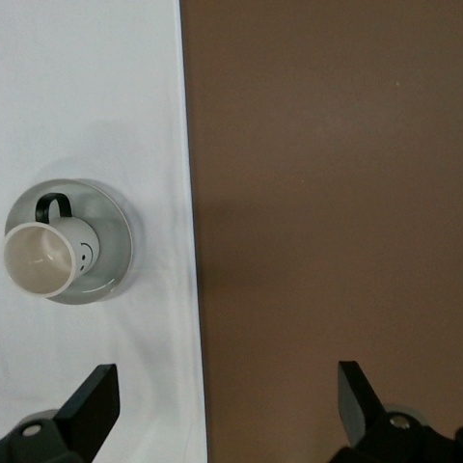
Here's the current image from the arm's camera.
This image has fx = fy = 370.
After going 17 centimeters forward, am I still short of the gray plate at 93,206? yes
Which way to the gray plate at 93,206 from the tool tip, left or right? left
Is it an upward or downward move in the gripper's image to point at the gray plate at 93,206? up
